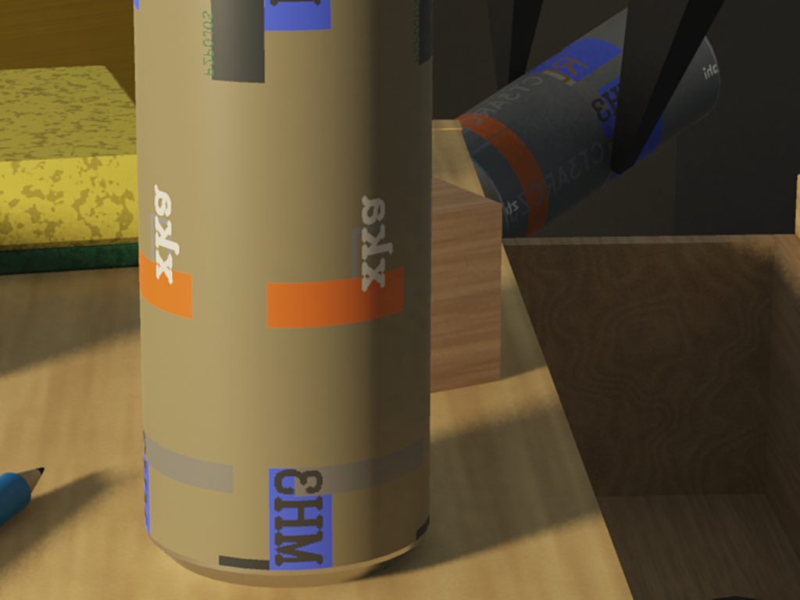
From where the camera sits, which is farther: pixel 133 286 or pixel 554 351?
pixel 554 351

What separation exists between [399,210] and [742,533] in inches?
14.79

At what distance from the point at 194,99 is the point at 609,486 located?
41.5 cm

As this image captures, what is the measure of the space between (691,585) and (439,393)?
212 mm

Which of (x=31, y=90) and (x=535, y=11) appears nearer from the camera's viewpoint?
(x=31, y=90)

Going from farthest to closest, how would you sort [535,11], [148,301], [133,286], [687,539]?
[535,11], [687,539], [133,286], [148,301]

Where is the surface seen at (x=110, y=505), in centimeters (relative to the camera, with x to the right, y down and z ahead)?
(-5.6, 4.0, 58.9)

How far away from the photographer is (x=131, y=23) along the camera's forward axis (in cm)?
229.0

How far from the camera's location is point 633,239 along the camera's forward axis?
2.952ft

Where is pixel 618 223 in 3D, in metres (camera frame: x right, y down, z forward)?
(0.148, -0.052, 2.055)

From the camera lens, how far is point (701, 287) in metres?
0.900

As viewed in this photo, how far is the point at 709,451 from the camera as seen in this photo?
3.002 feet

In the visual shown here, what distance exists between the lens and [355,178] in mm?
526

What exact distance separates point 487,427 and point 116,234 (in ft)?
0.491

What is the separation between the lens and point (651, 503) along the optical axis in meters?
0.911

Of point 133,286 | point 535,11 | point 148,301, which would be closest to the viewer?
point 148,301

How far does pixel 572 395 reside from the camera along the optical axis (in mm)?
907

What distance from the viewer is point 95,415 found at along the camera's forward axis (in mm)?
642

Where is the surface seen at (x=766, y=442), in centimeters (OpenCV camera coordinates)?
(11.0, 4.3, 91.5)

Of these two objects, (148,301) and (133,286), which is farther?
(133,286)

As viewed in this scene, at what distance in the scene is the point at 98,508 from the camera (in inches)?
23.12

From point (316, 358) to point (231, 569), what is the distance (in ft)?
0.141

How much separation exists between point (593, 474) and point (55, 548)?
0.369m
